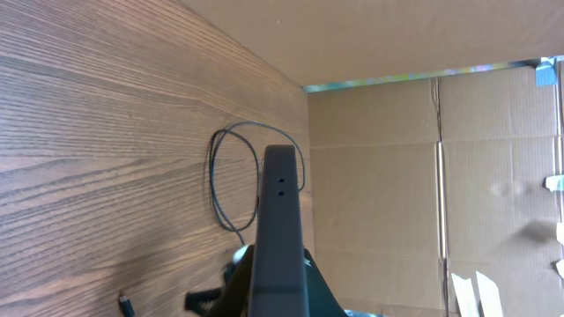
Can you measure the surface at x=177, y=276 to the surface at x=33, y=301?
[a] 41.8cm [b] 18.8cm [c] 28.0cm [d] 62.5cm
b

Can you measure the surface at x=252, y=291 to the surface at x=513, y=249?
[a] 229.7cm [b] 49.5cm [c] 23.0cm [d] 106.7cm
d

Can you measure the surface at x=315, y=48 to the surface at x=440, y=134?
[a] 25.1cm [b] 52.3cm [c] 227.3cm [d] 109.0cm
b

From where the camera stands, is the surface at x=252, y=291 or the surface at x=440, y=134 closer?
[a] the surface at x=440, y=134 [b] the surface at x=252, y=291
b

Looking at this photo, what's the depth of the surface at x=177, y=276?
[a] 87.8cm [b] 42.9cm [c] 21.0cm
b

